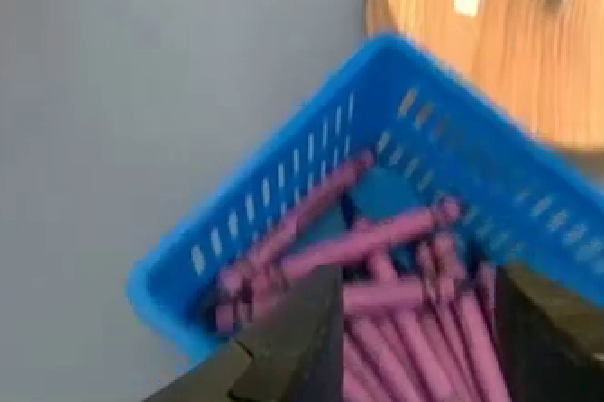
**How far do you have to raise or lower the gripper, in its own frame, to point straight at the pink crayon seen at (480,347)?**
The up/down move of the end effector in its own frame that lines it up with the pink crayon seen at (480,347) is 5.9 cm down.

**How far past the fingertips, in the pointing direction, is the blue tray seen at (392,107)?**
The blue tray seen at (392,107) is 10.4 cm ahead.

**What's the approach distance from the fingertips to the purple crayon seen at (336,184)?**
Still 9.8 cm.

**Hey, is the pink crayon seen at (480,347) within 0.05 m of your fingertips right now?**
Nope

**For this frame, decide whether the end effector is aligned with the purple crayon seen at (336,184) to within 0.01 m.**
Nope

